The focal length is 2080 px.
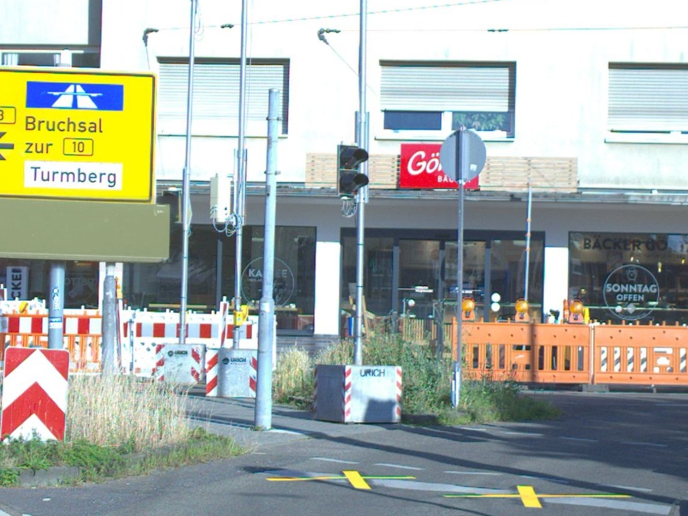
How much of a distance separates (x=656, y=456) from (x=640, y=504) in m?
4.49

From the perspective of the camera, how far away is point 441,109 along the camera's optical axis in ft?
128

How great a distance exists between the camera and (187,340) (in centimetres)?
3519

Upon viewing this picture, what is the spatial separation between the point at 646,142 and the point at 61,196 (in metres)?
21.3

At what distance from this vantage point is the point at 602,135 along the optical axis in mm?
38376

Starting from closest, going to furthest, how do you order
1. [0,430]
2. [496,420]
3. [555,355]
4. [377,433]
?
[0,430] < [377,433] < [496,420] < [555,355]

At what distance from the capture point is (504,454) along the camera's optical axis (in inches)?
775

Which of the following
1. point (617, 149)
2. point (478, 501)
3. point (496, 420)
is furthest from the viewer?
point (617, 149)

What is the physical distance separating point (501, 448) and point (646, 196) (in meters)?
18.4

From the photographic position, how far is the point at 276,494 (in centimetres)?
1560

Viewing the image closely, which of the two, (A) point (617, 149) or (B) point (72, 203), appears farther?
(A) point (617, 149)

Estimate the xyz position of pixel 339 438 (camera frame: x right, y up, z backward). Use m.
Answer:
(-0.05, -1.81, -20.93)

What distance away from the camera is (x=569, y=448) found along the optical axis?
20.8 metres

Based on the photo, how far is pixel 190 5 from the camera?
3926 cm

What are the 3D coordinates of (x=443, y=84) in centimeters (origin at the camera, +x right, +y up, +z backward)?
(186, 321, -3889)

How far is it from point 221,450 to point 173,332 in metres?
17.0

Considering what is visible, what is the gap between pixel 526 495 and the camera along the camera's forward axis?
630 inches

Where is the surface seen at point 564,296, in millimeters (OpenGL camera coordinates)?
(4052, -716, -38432)

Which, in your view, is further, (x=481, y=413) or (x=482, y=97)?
(x=482, y=97)

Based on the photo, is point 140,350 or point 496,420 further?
point 140,350

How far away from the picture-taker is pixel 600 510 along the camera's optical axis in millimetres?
15115

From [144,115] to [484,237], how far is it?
67.1ft

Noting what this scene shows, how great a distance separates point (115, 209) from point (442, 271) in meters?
24.8
